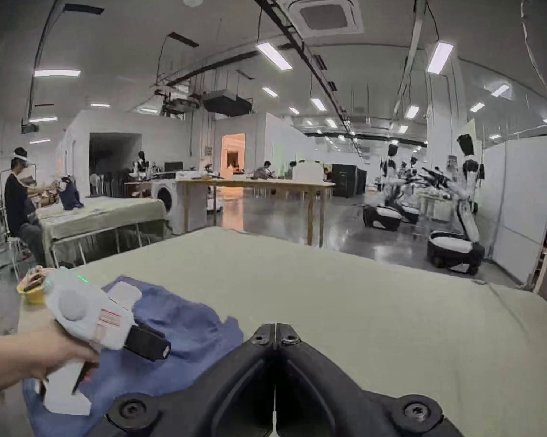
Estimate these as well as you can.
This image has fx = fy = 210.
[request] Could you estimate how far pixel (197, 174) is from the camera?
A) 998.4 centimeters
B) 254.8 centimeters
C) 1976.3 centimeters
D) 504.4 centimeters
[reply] B
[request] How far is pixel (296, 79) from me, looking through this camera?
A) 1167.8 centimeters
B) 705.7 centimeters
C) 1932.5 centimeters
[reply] B
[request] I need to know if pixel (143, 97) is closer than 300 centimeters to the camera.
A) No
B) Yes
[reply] A
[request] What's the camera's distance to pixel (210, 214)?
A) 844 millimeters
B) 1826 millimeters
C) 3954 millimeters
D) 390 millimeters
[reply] C
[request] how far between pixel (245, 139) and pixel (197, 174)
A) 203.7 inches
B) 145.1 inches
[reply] A
